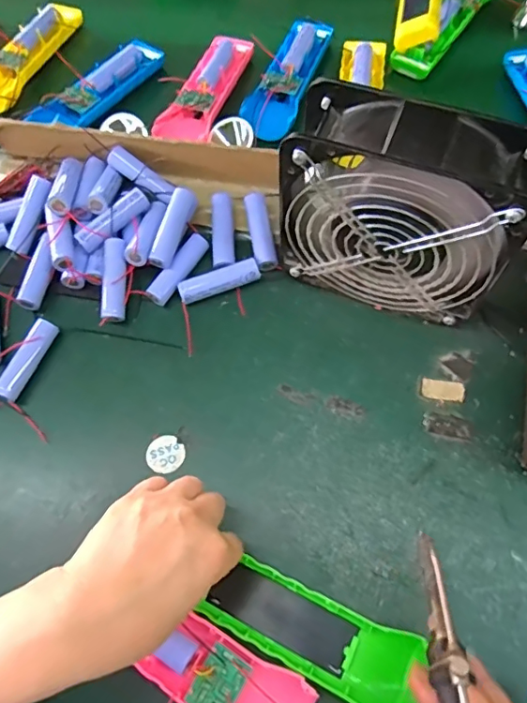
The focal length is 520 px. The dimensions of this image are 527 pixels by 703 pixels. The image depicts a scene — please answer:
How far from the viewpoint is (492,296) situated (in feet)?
1.370

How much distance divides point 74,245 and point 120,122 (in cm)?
12.8

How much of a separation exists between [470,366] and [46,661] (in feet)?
1.049

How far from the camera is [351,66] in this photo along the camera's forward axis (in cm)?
51.0

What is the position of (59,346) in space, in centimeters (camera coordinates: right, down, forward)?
(-16.4, -0.4, 42.0)

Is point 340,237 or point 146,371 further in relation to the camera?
point 146,371

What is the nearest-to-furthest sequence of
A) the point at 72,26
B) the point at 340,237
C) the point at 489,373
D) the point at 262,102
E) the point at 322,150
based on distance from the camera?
the point at 322,150 → the point at 340,237 → the point at 489,373 → the point at 262,102 → the point at 72,26

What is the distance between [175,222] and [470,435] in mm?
276

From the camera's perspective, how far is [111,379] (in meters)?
0.405

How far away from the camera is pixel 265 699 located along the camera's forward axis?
1.013 feet

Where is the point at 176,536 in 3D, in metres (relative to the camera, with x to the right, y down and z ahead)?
(-0.044, 0.093, 0.263)

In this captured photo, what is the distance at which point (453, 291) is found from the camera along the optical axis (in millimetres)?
352

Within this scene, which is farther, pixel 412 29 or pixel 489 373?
pixel 412 29

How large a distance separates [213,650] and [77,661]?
0.098m

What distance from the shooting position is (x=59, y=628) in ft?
0.742

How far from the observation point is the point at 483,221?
0.955ft

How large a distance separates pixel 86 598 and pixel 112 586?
12 mm

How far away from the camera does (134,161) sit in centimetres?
45.6

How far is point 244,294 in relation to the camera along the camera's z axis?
1.396 ft

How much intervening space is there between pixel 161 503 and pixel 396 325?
227mm

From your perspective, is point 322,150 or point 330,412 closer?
point 322,150

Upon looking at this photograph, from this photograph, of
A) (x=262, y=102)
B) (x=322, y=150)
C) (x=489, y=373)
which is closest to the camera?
(x=322, y=150)

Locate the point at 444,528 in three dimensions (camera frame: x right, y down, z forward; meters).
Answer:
(0.120, 0.116, 0.345)
